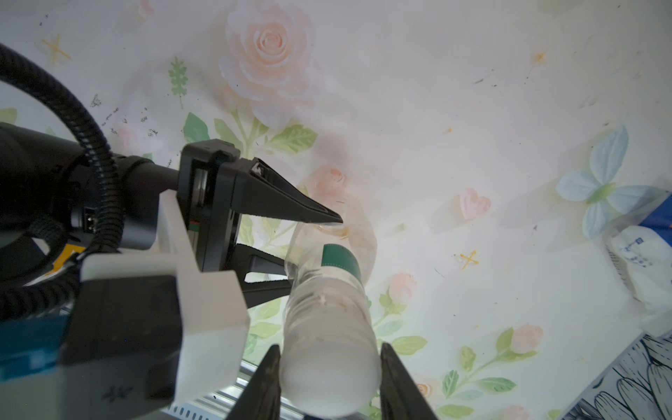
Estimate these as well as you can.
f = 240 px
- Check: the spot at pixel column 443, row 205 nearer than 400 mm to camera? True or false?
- true
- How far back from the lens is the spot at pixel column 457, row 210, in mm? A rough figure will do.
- 285 mm
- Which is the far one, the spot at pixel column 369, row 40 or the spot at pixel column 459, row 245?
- the spot at pixel column 459, row 245
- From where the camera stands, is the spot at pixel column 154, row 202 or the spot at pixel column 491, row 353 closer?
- the spot at pixel column 154, row 202
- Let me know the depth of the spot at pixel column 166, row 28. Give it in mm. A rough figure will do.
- 255 mm
